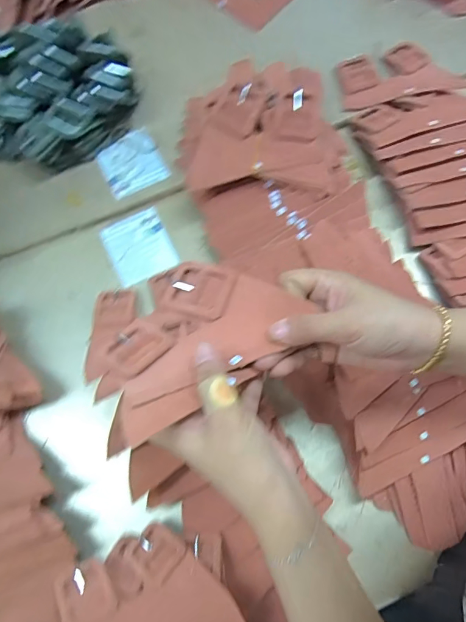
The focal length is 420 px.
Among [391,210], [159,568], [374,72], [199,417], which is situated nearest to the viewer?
[199,417]

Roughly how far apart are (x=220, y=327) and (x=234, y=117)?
0.873 ft

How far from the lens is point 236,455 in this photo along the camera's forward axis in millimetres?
248

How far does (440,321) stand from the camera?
291 millimetres

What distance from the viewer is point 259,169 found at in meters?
0.479

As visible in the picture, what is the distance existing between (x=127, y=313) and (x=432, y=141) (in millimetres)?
416

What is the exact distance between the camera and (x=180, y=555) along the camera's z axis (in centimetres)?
36.5

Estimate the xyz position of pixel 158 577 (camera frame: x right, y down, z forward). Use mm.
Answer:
(-68, 249, 355)

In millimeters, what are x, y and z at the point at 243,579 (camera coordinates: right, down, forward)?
(11, 261, 364)

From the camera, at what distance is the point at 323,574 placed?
23.3cm

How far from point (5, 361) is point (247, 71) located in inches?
16.99

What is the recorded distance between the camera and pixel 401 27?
25.45 inches

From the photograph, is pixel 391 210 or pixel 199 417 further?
pixel 391 210

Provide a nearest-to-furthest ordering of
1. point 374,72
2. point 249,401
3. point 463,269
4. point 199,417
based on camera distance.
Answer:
point 199,417
point 249,401
point 463,269
point 374,72

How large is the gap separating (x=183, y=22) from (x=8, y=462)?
61.6cm

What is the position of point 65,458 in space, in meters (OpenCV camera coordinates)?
(-0.180, 0.164, 0.441)

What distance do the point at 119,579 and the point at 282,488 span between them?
226mm

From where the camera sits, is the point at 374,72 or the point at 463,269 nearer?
the point at 463,269

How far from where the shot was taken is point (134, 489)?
37.9cm

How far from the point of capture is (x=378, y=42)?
0.657 meters

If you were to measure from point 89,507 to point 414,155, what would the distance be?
1.792 ft

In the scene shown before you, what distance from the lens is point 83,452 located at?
44.9 cm

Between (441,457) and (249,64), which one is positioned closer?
(441,457)
